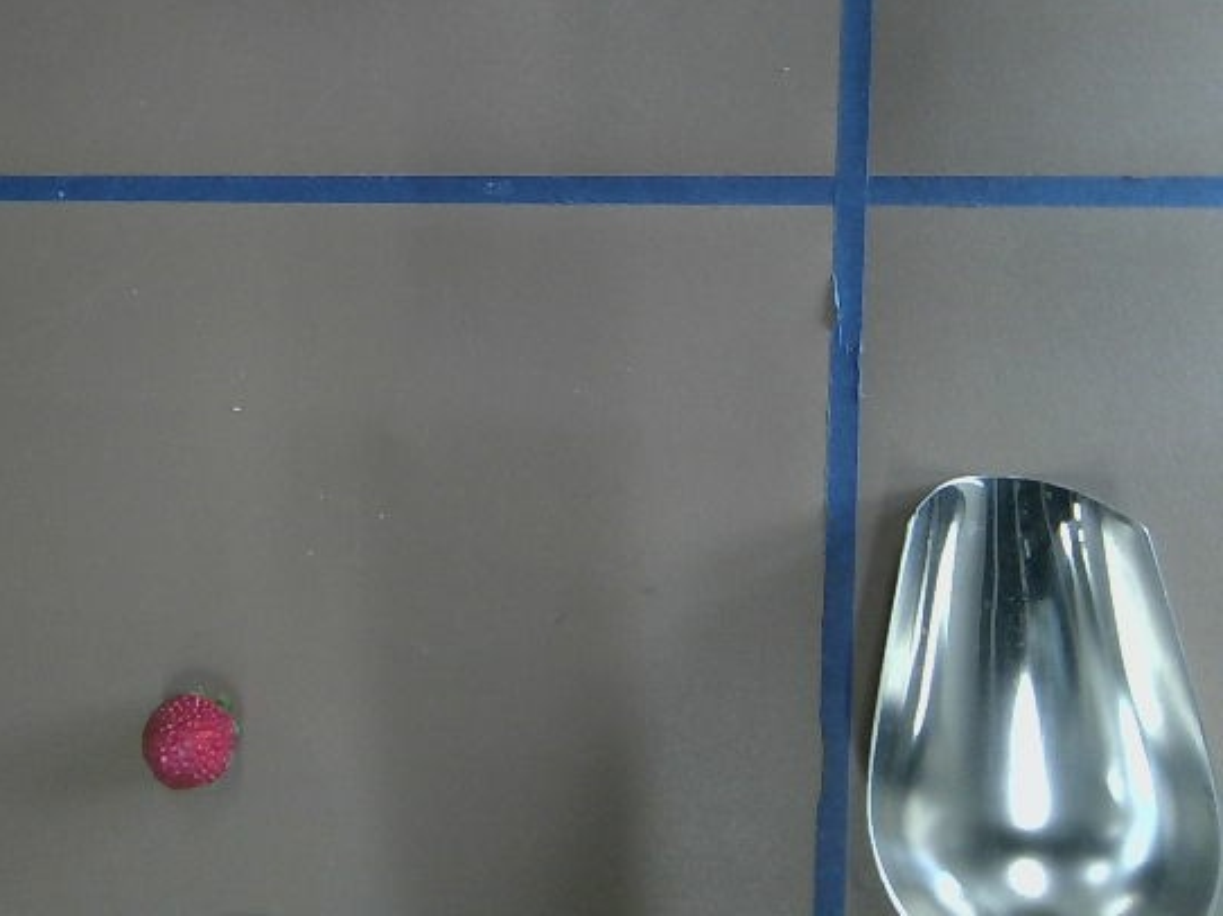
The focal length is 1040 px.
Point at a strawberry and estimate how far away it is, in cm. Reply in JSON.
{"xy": [192, 734], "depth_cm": 35.6}
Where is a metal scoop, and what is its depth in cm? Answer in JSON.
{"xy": [1039, 779], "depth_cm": 31.9}
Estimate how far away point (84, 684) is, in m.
0.39
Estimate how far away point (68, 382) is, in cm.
39.2
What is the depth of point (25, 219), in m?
0.40
